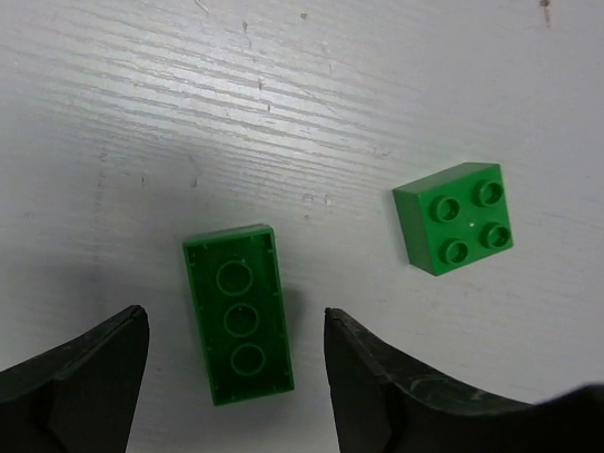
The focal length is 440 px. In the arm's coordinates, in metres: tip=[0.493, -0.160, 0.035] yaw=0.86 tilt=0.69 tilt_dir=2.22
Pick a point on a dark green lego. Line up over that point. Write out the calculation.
Dark green lego: pixel (452, 209)
Where the gripper would land: (231, 311)
Gap right in the image ≈ 0.076 m
Gap up in the image ≈ 0.036 m
Image right, in the arm's axes = (cos(yaw), sin(yaw)) = (cos(0.86), sin(0.86)) = (0.652, 0.758)
Image up, in the arm's axes = (-sin(yaw), cos(yaw)) = (-0.758, 0.652)
Move = gap right × image right + gap up × image up = 0.076 × (0.652, 0.758) + 0.036 × (-0.758, 0.652) = (0.022, 0.081) m
Goal = tip + move = (0.493, -0.160) + (0.022, 0.081) = (0.515, -0.079) m
Distance to move = √(0.022² + 0.081²) = 0.084 m
Lined up already (within 0.02 m)? 0.084 ≥ 0.02, so no
